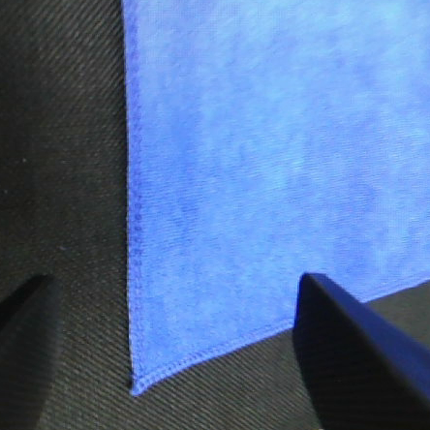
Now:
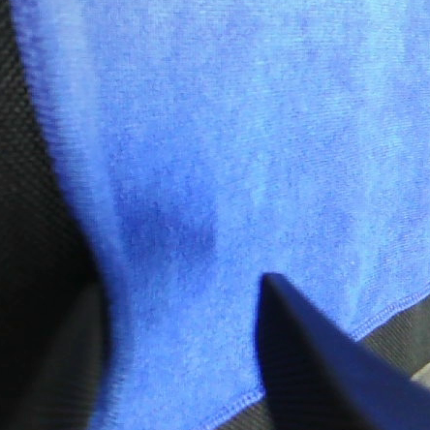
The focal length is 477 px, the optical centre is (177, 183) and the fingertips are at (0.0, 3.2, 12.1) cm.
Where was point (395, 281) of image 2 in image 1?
[425, 252]
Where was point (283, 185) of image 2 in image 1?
[316, 160]
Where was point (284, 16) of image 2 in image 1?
[316, 35]
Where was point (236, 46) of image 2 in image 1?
[279, 56]
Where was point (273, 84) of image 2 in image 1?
[308, 83]
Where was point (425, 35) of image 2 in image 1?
out of view
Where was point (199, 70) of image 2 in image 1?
[250, 72]
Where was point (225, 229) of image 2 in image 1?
[269, 188]
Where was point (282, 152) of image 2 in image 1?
[316, 135]
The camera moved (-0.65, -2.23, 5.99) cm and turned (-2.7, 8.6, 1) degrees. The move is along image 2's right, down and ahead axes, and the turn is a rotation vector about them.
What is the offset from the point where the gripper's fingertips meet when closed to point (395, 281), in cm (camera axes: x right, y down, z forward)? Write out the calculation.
In image 1: (425, 252)
Lens distortion: small
Corrected for the turn = (425, 252) rotated by (2.7, -8.6, -1) degrees = (340, 222)
Shift in y = 222 − 281 = -59 px
Pixels from centre = 222 − 183 = 39 px
Depth = (focal length × move down − pixels from centre × move ahead) / shift = (477 × (-2.23) − 39 × 5.99) / (-59) = (-1063.71 − 233.61) / (-59) = -1297.32 / (-59) = 22.0 cm
Right of the camera = (x − centre x) × depth / focal length = (395 − 177) × 22.0 / 477 = 10.1 cm
Down from the camera = (y − centre y) × depth / focal length = (281 − 183) × 22.0 / 477 = 4.5 cm
From the fingertips = (right, down, depth) − fingertips = (10.1, 4.5, 22.0) − (0.0, 3.2, 12.1) = (10.1, 1.3, 9.9) cm
Between the fingers? no
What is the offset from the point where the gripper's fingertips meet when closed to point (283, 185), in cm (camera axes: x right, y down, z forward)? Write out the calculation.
In image 1: (316, 160)
Lens distortion: small
Corrected for the turn = (316, 160) rotated by (2.7, -8.6, -1) degrees = (241, 137)
Shift in y = 137 − 185 = -48 px
Pixels from centre = 137 − 183 = -46 px
Depth = (focal length × move down − pixels from centre × move ahead) / shift = (477 × (-2.23) − (-46) × 5.99) / (-48) = (-1063.71 − (-275.54)) / (-48) = -788.17 / (-48) = 16.4 cm
Right of the camera = (x − centre x) × depth / focal length = (283 − 177) × 16.4 / 477 = 3.6 cm
Down from the camera = (y − centre y) × depth / focal length = (185 − 183) × 16.4 / 477 = 0.1 cm
From the fingertips = (right, down, depth) − fingertips = (3.6, 0.1, 16.4) − (0.0, 3.2, 12.1) = (3.6, -3.1, 4.3) cm
Between the fingers? no
